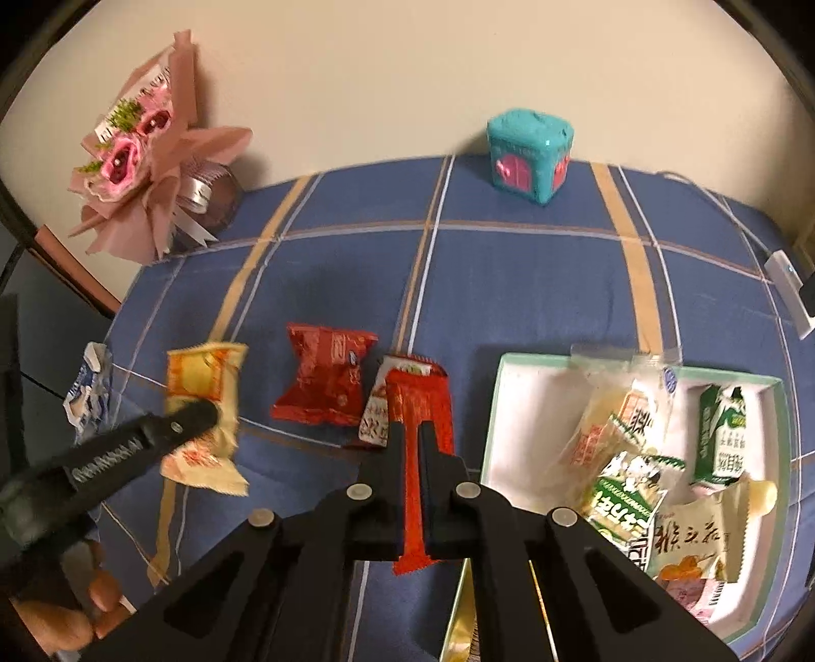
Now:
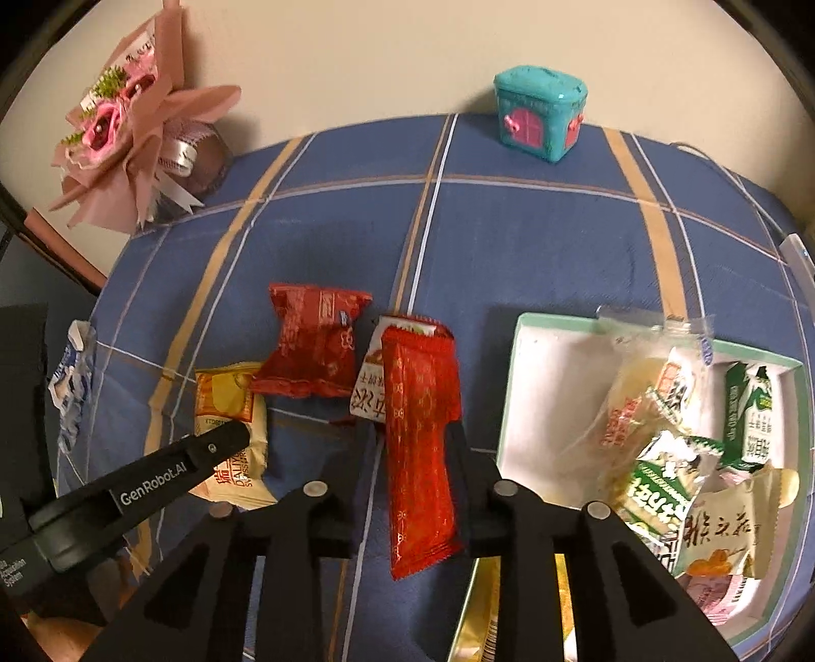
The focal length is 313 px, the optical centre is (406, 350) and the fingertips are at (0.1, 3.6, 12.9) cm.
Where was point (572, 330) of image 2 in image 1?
[549, 366]
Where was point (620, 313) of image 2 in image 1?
[590, 350]
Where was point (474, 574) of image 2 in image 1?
[463, 576]
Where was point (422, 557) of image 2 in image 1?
[420, 559]
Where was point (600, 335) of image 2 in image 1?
[574, 370]
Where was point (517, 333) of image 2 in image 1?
[500, 371]
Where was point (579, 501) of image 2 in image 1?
[548, 508]
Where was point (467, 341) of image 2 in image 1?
[459, 378]
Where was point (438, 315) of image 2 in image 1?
[434, 355]
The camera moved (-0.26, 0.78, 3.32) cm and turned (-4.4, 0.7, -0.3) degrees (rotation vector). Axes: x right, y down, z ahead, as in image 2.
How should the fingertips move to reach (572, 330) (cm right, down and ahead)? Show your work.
Same point in image 1: (549, 366)
Lens distortion: too large to triangulate
Estimated depth ~ 16.3 cm
Right of the camera ~ 9.7 cm
Down from the camera ~ -1.2 cm
From the fingertips = (right, down, depth) - fingertips = (9.7, -1.2, 16.3) - (0.1, 3.6, 12.9) = (9.6, -4.8, 3.4) cm
Is that point where the fingertips would close? no
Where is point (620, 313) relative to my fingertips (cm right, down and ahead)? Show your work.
Same point in image 1: (590, 350)
Lens distortion: too large to triangulate
Estimated depth ~ 14.5 cm
Right of the camera ~ 12.0 cm
Down from the camera ~ -2.1 cm
From the fingertips = (right, down, depth) - fingertips = (12.0, -2.1, 14.5) - (0.1, 3.6, 12.9) = (11.9, -5.7, 1.6) cm
Is that point where the fingertips would close? no
